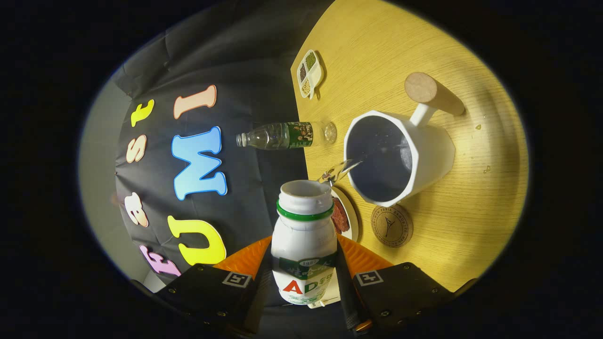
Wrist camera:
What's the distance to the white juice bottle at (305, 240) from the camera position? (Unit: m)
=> Depth: 0.099 m.
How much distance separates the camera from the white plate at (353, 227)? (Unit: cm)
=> About 29.6 cm from the camera.
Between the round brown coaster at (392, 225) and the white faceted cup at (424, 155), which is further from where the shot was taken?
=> The round brown coaster, I'd say.
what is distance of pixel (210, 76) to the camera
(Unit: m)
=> It's 0.608 m away.
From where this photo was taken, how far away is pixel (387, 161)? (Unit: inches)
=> Around 6.2 in.
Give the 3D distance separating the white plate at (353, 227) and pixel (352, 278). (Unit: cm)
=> About 24.3 cm apart.
